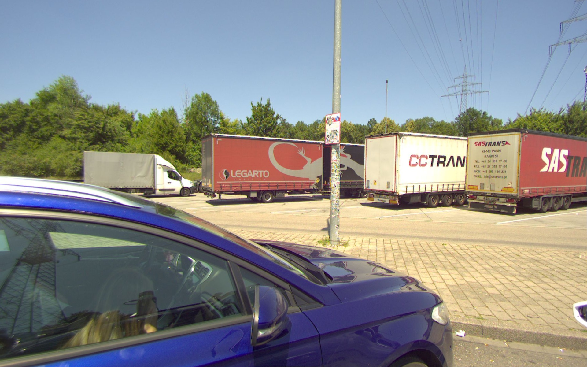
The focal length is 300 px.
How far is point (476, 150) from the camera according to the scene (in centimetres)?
1581

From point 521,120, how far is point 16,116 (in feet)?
206

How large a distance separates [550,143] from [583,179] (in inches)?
204

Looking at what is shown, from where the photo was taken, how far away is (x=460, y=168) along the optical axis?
18.7 m

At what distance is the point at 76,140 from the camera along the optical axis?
115 feet

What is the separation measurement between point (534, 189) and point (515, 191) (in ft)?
6.37

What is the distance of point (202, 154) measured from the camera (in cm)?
1866

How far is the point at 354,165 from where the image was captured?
74.5ft

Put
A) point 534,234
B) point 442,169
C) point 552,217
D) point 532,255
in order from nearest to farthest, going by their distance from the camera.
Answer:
point 532,255 < point 534,234 < point 552,217 < point 442,169

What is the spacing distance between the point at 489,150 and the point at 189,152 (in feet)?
115

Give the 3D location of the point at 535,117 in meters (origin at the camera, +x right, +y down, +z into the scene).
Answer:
(29.93, -8.16, 37.59)

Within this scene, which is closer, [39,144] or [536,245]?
[536,245]

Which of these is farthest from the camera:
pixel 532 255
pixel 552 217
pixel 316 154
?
pixel 316 154

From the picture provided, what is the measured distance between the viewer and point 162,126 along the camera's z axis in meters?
36.9

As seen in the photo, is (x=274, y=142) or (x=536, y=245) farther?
(x=274, y=142)

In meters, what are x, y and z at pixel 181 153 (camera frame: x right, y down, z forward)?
(-14.42, -3.93, 37.88)

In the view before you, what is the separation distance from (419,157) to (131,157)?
1917 centimetres

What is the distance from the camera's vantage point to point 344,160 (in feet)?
72.7

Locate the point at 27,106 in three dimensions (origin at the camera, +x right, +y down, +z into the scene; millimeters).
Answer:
(-35536, -10073, 39921)

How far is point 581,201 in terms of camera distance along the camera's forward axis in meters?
20.4

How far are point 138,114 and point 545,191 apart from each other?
47.2 meters

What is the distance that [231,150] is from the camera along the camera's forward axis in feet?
58.5

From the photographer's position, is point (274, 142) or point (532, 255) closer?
point (532, 255)
